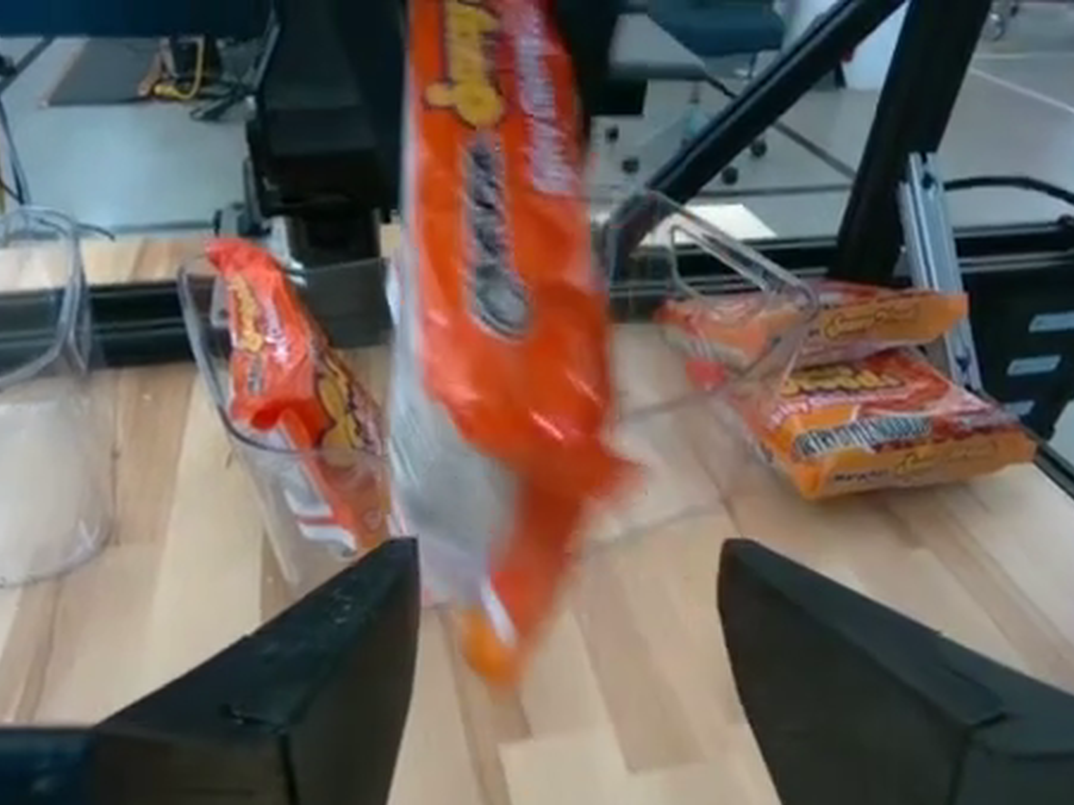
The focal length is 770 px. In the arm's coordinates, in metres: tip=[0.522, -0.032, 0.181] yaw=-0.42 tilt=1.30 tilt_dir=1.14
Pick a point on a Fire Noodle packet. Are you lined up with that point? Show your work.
Fire Noodle packet: pixel (301, 406)
Going straight down, the gripper lands at: (573, 570)
Offset right in the image ≈ -0.078 m
Offset up in the image ≈ 0.142 m
Image right, in the arm's axes = (cos(yaw), sin(yaw)) = (cos(-0.42), sin(-0.42)) = (0.913, -0.408)
Image up, in the arm's axes = (-sin(yaw), cos(yaw)) = (0.408, 0.913)
Move = offset right × image right + offset up × image up = -0.078 × (0.913, -0.408) + 0.142 × (0.408, 0.913) = (-0.013, 0.161) m
Target = tip + move = (0.522, -0.032) + (-0.013, 0.161) = (0.509, 0.129) m
Distance to move = √((-0.013)² + 0.161²) = 0.162 m
Lined up (within 0.02 m)? 0.162 ≥ 0.02, so no
